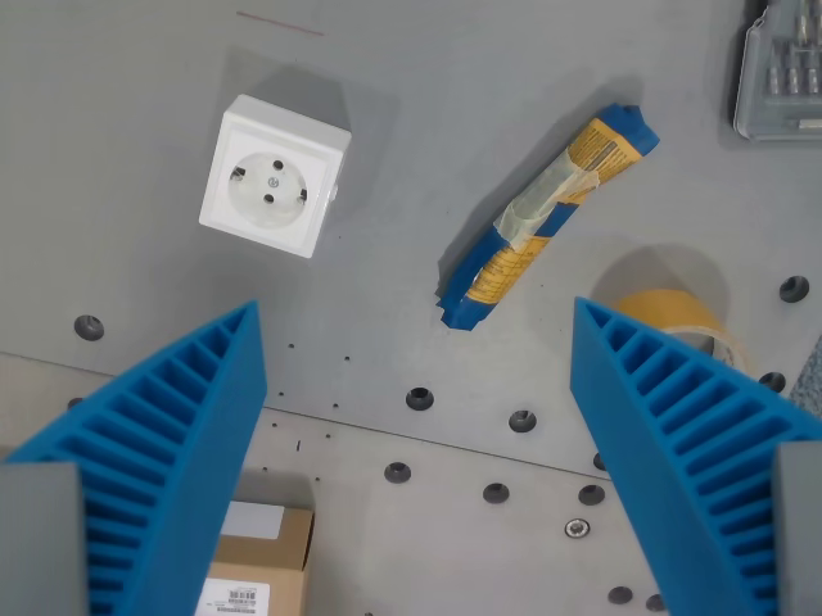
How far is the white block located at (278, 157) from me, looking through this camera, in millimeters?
Around 393 mm.
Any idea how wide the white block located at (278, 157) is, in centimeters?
About 6.3 cm across.
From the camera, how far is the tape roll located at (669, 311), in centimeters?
Its depth is about 45.0 cm.
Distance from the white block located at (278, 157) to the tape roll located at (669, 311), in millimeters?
Best guess: 236 mm.
